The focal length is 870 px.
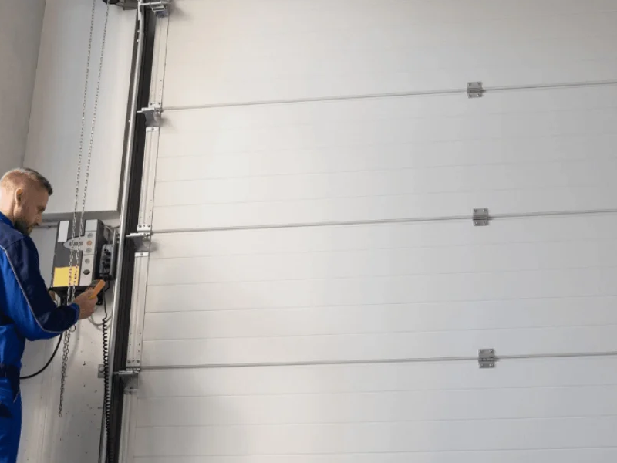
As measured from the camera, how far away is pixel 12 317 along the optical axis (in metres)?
4.02

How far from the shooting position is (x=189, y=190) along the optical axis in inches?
203

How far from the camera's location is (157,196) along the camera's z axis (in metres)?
5.16

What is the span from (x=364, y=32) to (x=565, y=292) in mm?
2005

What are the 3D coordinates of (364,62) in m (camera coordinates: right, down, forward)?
(0.34, -1.03, 5.33)

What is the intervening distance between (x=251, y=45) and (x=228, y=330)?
5.97 feet

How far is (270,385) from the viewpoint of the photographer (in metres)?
4.71

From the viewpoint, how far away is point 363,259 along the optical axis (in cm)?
488

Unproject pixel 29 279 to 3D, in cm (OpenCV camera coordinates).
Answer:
(-127, 22, 399)

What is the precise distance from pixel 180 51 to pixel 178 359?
6.45ft

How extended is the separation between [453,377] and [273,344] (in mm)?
984

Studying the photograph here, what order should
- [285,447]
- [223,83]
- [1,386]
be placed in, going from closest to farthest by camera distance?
[1,386], [285,447], [223,83]

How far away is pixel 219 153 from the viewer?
522cm

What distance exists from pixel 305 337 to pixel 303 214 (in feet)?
2.37

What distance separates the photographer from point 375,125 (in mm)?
5161

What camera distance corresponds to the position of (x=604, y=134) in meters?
5.01

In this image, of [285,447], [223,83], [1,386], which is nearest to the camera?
[1,386]

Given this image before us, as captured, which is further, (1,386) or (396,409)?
(396,409)

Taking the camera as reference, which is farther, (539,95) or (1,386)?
(539,95)

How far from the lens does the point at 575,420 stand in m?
4.47

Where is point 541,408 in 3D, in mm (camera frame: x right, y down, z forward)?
(1197, 911, 4506)

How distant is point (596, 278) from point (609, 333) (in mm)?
311
